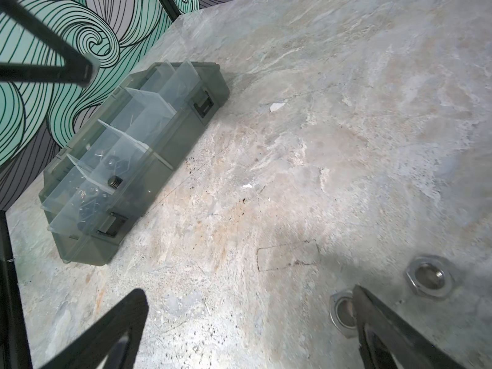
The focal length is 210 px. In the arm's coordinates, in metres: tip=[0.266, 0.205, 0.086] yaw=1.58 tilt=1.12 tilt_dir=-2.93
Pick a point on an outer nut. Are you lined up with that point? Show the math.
Outer nut: at (428, 275)
Going straight down, the gripper lands at: (288, 313)
Error right in the image ≈ 0.093 m
Error up in the image ≈ 0.014 m
Image right, in the arm's axes = (cos(yaw), sin(yaw)) = (cos(1.58), sin(1.58)) = (-0.009, 1.000)
Image up, in the arm's axes = (-sin(yaw), cos(yaw)) = (-1.000, -0.009)
Move = error right · image right + error up · image up = 0.093 · (-0.009, 1.000) + 0.014 · (-1.000, -0.009) = (-0.015, 0.093) m
Goal = tip + move = (0.266, 0.205) + (-0.015, 0.093) = (0.251, 0.298) m
Length of the move = √((-0.015)² + 0.093²) = 0.094 m
Lined up (within 0.02 m)? 0.094 ≥ 0.02, so no
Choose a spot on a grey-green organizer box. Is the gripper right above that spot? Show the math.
Grey-green organizer box: at (106, 175)
Going straight down, the gripper lands at: (288, 313)
Error right in the image ≈ -0.226 m
Error up in the image ≈ 0.159 m
Image right, in the arm's axes = (cos(yaw), sin(yaw)) = (cos(1.58), sin(1.58)) = (-0.009, 1.000)
Image up, in the arm's axes = (-sin(yaw), cos(yaw)) = (-1.000, -0.009)
Move = error right · image right + error up · image up = -0.226 · (-0.009, 1.000) + 0.159 · (-1.000, -0.009) = (-0.157, -0.227) m
Goal = tip + move = (0.266, 0.205) + (-0.157, -0.227) = (0.109, -0.022) m
Length of the move = √((-0.157)² + (-0.227)²) = 0.276 m
Lined up (within 0.02 m)? 0.276 ≥ 0.02, so no
